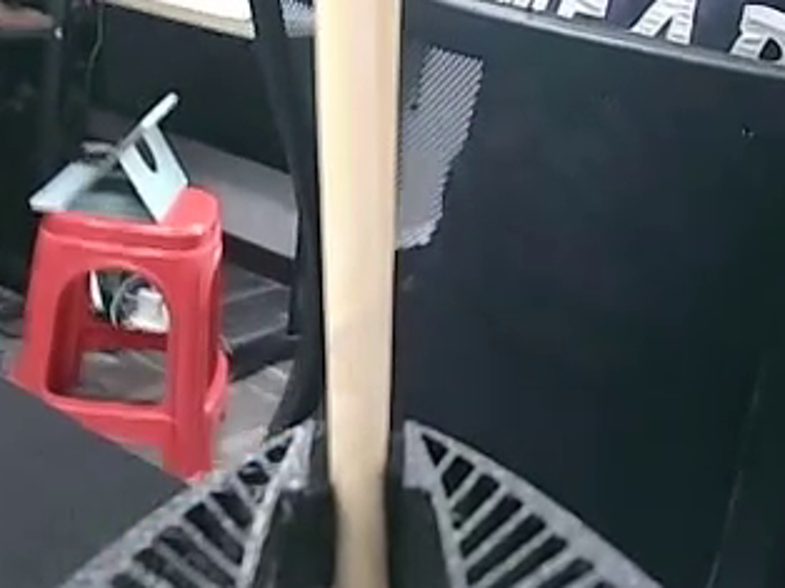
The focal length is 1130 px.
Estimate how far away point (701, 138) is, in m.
0.551
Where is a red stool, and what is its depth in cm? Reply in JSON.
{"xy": [173, 251], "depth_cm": 129.2}
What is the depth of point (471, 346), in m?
0.691
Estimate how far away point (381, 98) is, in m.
0.118
